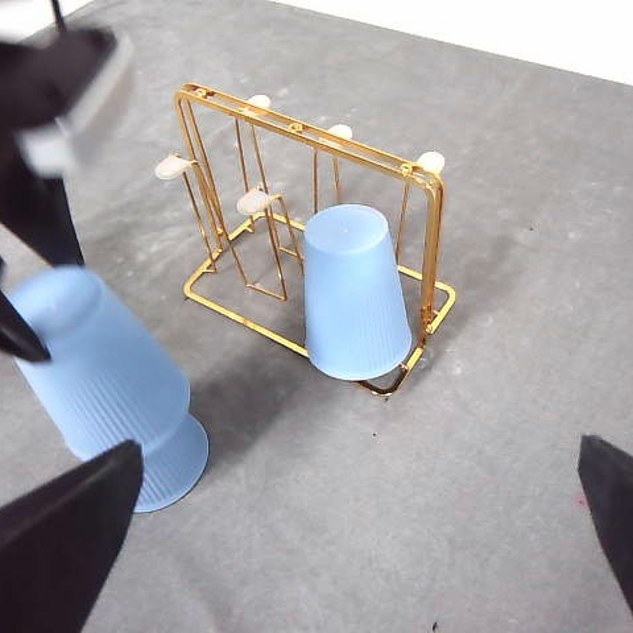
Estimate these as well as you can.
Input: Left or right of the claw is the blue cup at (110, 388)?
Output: left
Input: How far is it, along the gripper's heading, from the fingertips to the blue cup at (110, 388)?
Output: 19.4 centimeters
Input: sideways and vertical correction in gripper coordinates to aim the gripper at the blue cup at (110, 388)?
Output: left 14.1 centimeters, down 8.8 centimeters
